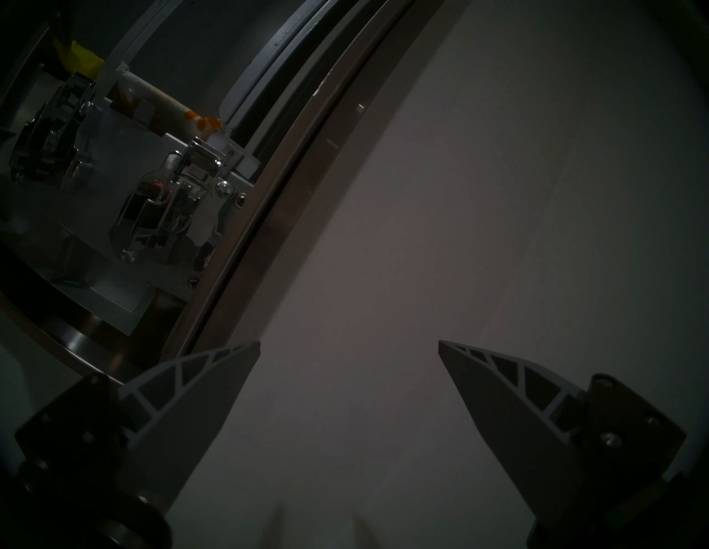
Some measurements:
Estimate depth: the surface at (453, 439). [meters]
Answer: Depth: 0.306 m.
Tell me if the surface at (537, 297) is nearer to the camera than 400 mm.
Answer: Yes.
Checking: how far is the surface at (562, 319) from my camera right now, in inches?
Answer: Depth: 11.0 in.
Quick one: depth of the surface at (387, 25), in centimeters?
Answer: Its depth is about 18.5 cm.
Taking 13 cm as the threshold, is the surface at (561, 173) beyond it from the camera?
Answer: Yes.
